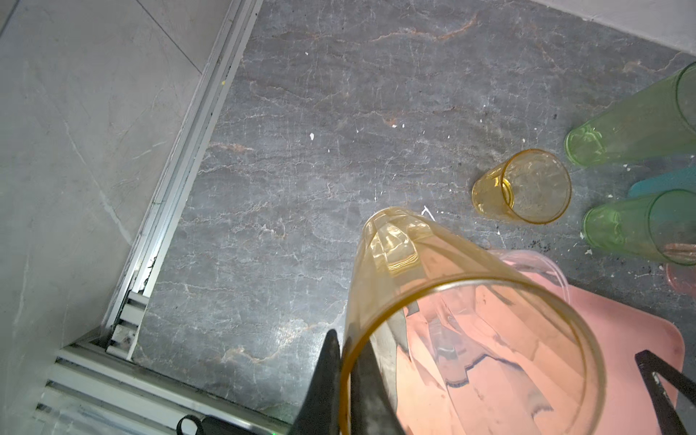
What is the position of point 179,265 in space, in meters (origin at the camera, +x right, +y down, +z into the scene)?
(-0.249, 0.082, 0.359)

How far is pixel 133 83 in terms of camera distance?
0.325 meters

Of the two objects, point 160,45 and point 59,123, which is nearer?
point 59,123

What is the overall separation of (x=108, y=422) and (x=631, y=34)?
97.1 cm

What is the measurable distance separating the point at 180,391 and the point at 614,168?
2.364 ft

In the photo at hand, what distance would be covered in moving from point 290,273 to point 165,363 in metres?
0.211

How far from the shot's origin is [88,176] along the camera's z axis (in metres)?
0.309

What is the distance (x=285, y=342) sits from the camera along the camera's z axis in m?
0.350

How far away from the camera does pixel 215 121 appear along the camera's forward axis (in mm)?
381

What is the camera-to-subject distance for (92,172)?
0.311 m

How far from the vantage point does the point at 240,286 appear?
0.357m

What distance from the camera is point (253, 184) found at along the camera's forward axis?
37.2cm

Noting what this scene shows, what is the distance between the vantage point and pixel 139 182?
383 millimetres

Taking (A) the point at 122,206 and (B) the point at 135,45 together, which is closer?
(B) the point at 135,45

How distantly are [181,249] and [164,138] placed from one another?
0.179 metres

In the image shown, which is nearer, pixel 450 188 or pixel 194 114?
pixel 450 188

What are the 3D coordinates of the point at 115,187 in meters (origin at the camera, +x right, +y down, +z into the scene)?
(-0.333, -0.025, 0.347)
